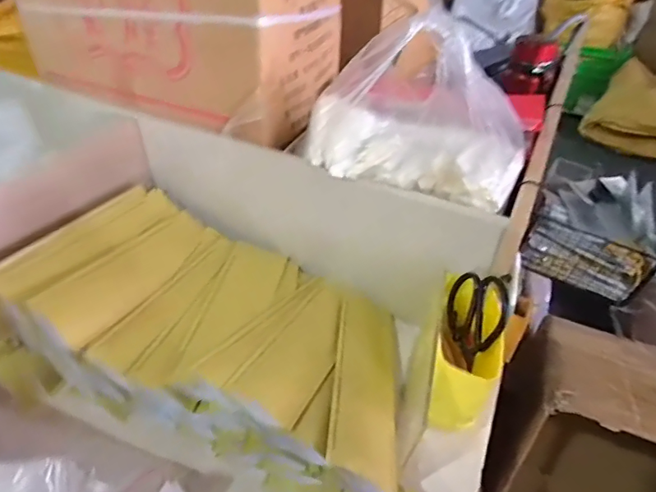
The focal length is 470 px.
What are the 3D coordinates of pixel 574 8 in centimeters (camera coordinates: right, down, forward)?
(111.0, -107.7, 216.6)

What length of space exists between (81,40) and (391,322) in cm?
61.2

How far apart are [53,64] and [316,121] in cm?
47.5

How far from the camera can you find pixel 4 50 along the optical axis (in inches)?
48.06

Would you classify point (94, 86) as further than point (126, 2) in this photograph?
Yes

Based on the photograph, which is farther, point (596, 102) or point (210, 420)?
point (596, 102)

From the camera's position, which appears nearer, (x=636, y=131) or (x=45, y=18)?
(x=45, y=18)

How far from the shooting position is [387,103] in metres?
0.55

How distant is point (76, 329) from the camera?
494 mm

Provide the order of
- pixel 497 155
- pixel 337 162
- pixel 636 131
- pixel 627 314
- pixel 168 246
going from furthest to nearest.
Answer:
pixel 636 131 > pixel 627 314 > pixel 168 246 > pixel 337 162 > pixel 497 155

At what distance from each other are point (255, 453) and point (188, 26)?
1.646 ft

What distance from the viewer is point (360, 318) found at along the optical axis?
59.4 centimetres

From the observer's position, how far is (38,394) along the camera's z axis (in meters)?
0.53

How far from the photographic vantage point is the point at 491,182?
20.59 inches

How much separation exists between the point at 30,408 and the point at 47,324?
0.396 feet

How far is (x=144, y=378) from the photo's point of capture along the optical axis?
469 mm

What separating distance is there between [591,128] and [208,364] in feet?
6.96

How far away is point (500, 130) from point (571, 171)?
30.9 centimetres

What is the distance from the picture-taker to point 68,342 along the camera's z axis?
0.48m

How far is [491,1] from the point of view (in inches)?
79.32

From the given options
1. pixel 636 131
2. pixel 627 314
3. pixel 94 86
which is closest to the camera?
pixel 94 86

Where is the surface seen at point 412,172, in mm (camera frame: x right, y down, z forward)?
(98, -87, 553)

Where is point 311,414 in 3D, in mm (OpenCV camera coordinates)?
(-17, 163, 456)
